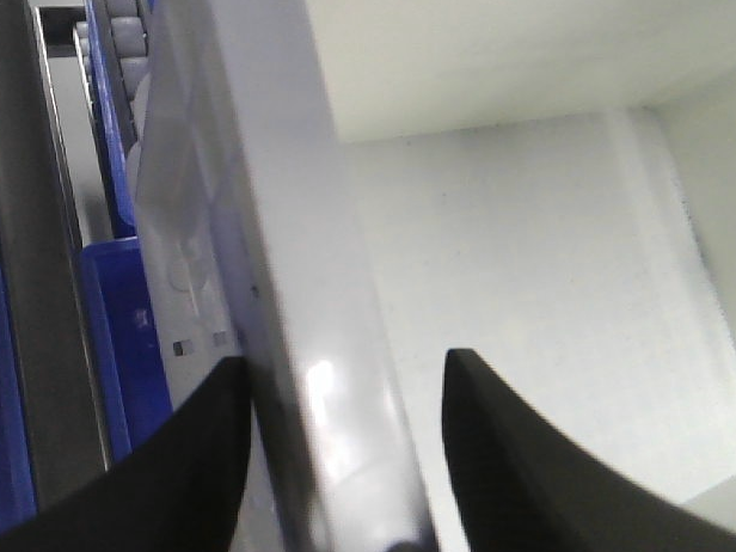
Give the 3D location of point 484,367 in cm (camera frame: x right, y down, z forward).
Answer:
(2.1, 1.7, 10.9)

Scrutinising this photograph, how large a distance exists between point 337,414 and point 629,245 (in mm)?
366

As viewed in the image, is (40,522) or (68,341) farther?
(68,341)

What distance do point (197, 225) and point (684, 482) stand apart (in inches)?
14.30

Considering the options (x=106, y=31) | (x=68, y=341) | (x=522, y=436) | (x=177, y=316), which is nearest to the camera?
(x=522, y=436)

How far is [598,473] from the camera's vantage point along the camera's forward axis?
78 mm

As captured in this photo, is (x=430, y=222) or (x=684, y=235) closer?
(x=430, y=222)

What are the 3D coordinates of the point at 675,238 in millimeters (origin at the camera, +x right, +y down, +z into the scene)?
(218, -27, 429)

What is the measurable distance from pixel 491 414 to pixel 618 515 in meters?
0.028

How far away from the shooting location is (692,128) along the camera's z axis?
0.419 m

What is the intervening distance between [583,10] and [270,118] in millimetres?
216

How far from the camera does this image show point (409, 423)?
30.8 cm

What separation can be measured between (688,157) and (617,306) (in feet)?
0.429

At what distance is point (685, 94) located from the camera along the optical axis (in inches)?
16.07

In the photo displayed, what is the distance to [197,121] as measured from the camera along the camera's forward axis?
123 millimetres

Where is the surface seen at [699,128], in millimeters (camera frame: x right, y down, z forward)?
(229, -103, 415)

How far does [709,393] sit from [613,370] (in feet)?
0.282

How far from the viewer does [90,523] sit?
6.5cm

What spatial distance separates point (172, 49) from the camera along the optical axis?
12.7 cm

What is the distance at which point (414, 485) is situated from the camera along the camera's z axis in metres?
0.091

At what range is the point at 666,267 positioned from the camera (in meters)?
0.418

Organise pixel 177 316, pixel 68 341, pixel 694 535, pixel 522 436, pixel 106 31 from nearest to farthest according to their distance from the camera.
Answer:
pixel 694 535 → pixel 522 436 → pixel 177 316 → pixel 68 341 → pixel 106 31

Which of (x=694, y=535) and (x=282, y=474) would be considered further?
(x=282, y=474)
